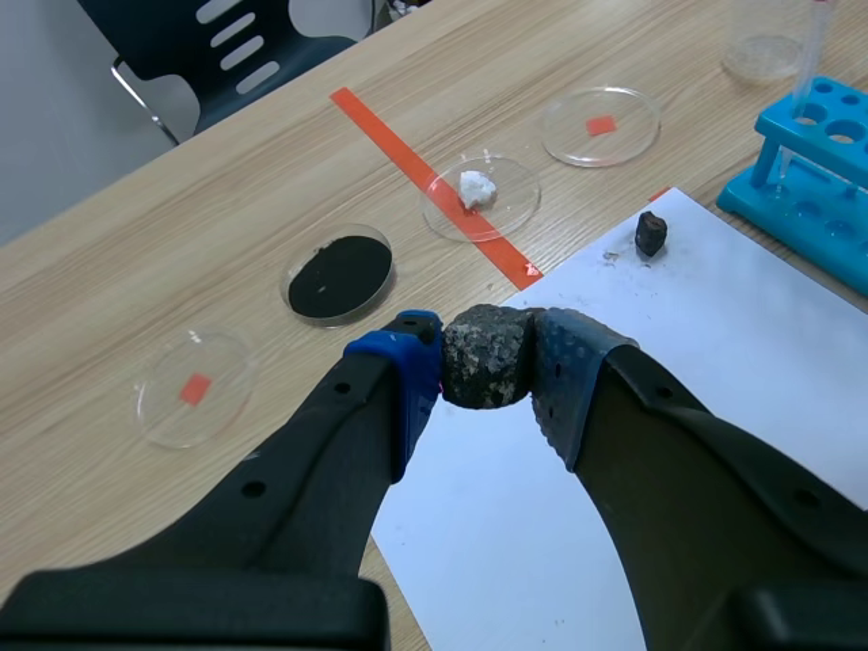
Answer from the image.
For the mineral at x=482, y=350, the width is 2.4 cm.
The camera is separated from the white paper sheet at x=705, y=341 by 31.2 cm.
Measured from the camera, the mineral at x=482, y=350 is 13.5 cm away.
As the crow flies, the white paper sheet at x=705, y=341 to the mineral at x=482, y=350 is 22.9 cm.
